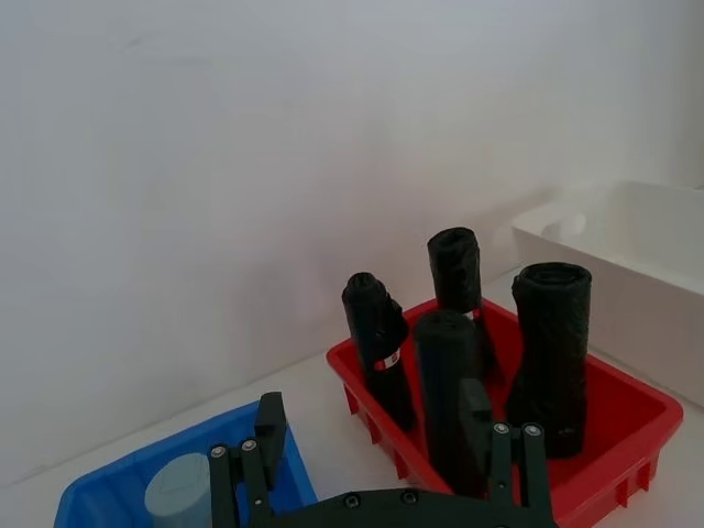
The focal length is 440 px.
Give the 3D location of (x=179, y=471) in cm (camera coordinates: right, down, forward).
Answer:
(-12.4, 15.3, 30.7)

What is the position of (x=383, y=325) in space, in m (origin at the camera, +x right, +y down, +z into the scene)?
(0.024, 0.054, 0.349)

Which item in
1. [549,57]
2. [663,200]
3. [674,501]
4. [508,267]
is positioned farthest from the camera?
[508,267]

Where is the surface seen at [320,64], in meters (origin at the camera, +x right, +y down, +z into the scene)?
(-0.034, -0.196, 0.439)

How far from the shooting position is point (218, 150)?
0.425m

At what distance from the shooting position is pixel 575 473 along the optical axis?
1.098ft

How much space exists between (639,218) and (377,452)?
1.445ft

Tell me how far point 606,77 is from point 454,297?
1.453ft

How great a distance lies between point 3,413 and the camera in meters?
0.416

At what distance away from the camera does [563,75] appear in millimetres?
568

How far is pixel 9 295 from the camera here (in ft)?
1.270

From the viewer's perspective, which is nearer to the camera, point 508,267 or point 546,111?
point 546,111

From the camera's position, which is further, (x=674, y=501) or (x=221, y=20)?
(x=221, y=20)

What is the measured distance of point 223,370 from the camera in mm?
502

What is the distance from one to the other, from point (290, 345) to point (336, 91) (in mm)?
297

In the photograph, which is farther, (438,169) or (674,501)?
(438,169)

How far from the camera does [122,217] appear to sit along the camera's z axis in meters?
0.408

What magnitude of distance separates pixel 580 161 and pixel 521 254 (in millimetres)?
229

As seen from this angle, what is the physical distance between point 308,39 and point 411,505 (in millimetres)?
421

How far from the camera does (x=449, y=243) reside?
381 millimetres

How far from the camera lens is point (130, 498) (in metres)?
0.354

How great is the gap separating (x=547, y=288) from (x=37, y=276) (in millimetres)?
431

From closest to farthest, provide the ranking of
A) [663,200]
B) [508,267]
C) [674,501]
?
[674,501] < [663,200] < [508,267]
